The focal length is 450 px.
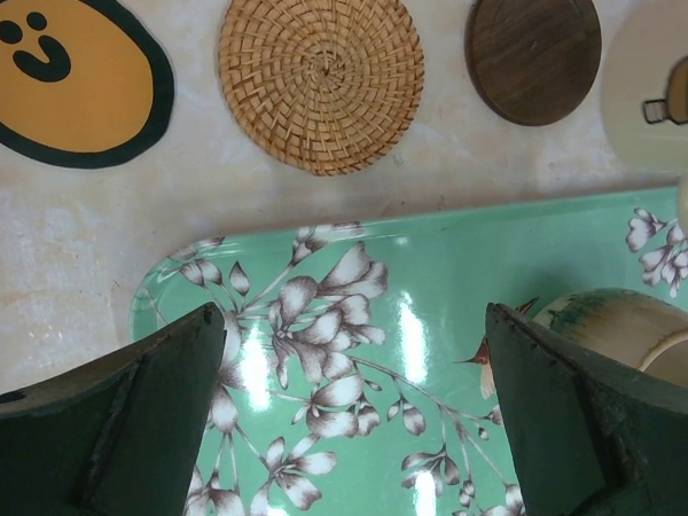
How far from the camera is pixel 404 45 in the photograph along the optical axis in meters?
0.237

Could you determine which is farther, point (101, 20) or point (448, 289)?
point (448, 289)

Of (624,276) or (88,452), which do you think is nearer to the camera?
(88,452)

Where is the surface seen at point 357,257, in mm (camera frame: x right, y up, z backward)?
(7, 0, -251)

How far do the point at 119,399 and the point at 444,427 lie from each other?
238 mm

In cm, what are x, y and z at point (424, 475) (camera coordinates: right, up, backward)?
(5.2, -14.0, -28.5)

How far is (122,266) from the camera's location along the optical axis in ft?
0.736

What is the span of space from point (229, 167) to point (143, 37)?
71 millimetres

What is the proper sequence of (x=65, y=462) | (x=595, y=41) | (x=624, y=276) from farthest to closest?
(x=624, y=276) → (x=595, y=41) → (x=65, y=462)

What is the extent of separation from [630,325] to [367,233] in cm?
14.0

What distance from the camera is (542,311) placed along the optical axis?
0.260 meters

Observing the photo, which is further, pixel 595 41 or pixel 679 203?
pixel 595 41

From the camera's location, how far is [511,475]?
303mm

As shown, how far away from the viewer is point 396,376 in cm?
26.8

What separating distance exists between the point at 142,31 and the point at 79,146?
0.201ft

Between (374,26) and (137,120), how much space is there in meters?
0.128

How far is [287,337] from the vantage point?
248mm

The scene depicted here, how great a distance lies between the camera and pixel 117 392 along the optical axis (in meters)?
0.085

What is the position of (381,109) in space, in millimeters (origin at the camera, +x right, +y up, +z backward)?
(20, 80, -240)

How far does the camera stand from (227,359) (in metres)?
0.242

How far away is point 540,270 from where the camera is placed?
284mm

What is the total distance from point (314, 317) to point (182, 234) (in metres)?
0.082

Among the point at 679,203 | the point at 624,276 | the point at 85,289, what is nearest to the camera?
the point at 679,203
